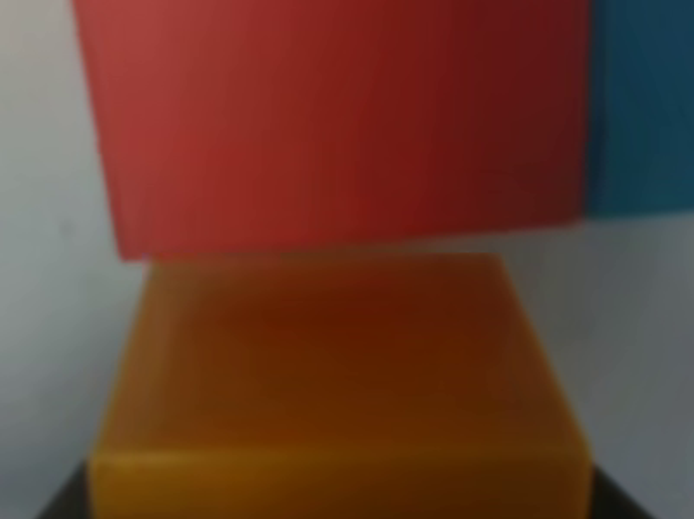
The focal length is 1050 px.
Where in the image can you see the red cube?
(333,18)

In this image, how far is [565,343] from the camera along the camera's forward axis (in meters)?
0.16

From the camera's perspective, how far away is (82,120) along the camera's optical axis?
0.13 m

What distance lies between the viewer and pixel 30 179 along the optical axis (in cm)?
13.7

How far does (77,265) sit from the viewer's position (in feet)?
0.47

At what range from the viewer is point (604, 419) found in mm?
162

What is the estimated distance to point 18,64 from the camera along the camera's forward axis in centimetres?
13.1

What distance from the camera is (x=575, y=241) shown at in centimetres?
15.1

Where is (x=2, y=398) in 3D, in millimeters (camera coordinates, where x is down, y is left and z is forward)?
(20, 49, 150)

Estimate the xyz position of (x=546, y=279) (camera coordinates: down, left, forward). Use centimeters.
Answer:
(0.3, -2.8, 15.2)

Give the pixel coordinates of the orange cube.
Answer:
(341, 452)

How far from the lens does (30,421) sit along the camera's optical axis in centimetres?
15.2

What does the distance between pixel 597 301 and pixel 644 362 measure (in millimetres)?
13
